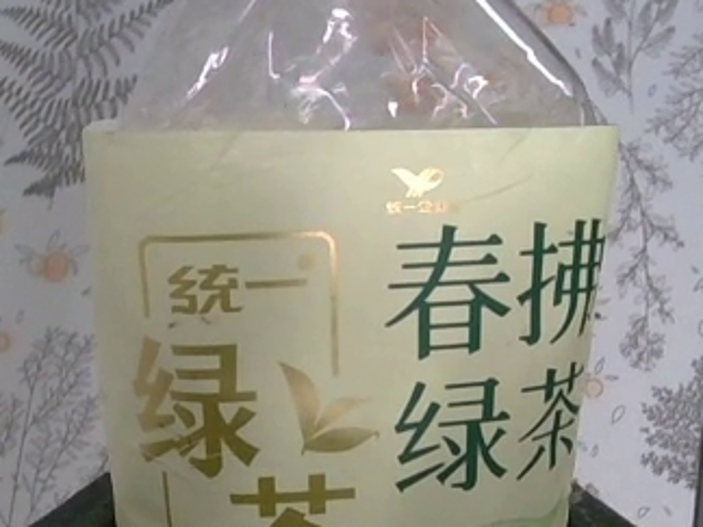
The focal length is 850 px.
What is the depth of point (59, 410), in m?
0.38
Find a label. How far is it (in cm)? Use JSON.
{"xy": [346, 319], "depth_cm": 8.6}
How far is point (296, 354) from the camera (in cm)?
8.7
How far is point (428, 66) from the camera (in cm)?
9.2
